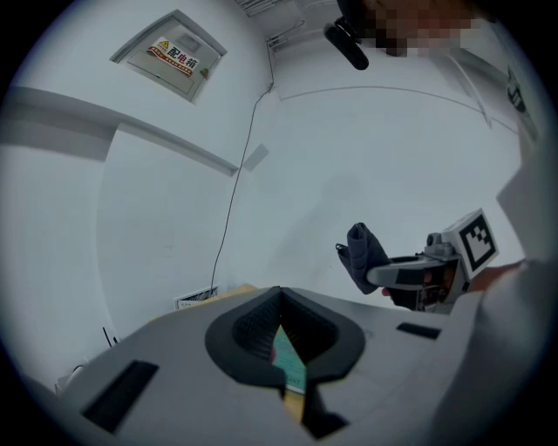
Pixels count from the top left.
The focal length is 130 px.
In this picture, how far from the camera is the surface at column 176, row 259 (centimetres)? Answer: 55 centimetres.
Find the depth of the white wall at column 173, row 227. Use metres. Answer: 0.53 metres.
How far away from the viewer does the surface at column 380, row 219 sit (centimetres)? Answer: 53 centimetres.
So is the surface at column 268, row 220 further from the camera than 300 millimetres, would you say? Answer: Yes.
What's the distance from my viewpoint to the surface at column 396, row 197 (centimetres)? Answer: 50 centimetres.
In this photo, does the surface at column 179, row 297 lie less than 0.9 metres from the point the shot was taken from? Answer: Yes.
